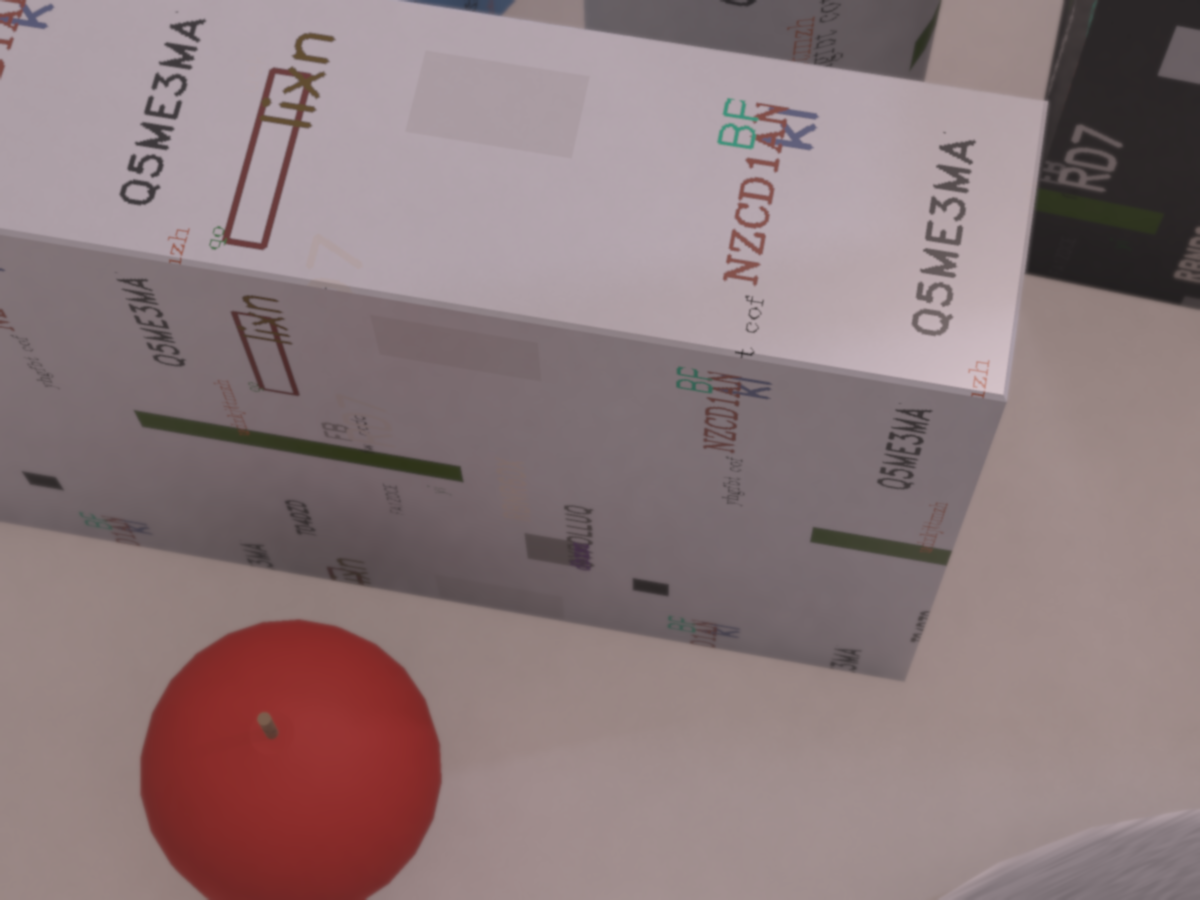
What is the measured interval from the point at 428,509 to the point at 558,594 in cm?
4.6

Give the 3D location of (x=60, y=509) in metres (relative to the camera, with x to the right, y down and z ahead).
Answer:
(-0.116, 0.013, 0.510)

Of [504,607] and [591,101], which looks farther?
[504,607]

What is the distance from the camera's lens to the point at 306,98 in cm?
38.9

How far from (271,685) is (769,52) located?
15.5cm

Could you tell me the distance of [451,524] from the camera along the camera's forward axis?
1.545 ft

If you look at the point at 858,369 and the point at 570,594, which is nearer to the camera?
the point at 858,369

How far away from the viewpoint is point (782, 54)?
45.7 cm

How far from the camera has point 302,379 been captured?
41.4 cm

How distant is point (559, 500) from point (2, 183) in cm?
12.1

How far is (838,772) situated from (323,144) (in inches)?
7.59

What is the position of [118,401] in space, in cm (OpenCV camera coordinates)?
(-9.0, -0.9, 44.2)

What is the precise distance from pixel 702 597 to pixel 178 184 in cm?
15.3

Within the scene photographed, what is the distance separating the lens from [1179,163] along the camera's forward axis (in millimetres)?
486

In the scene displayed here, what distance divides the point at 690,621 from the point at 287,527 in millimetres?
87

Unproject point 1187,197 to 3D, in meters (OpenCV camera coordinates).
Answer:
(0.124, -0.053, 0.498)

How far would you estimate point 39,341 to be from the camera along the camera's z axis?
421 millimetres

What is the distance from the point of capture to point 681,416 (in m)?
0.398

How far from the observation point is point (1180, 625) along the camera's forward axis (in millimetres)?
515

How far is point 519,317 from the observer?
0.374 metres
